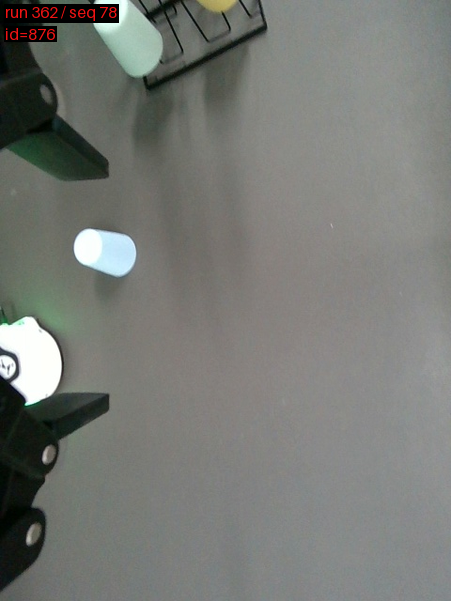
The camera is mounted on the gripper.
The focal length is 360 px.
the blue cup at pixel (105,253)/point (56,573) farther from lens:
point (56,573)
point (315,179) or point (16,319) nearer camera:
point (315,179)
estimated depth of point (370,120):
0.509 meters
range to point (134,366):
0.646 meters
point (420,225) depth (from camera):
0.482 meters
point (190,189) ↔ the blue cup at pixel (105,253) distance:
0.177 meters
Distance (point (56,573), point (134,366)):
0.449 meters
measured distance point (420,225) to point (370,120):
0.166 meters
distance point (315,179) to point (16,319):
0.652 meters
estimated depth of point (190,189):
0.614 meters
